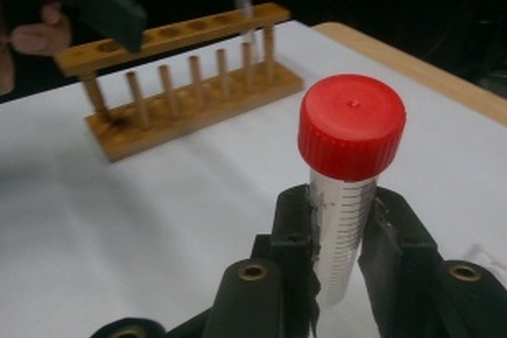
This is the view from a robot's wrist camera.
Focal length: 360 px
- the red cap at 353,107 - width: 0.7 inches
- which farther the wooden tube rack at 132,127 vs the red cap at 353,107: The wooden tube rack
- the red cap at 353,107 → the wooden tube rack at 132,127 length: 13.9 inches
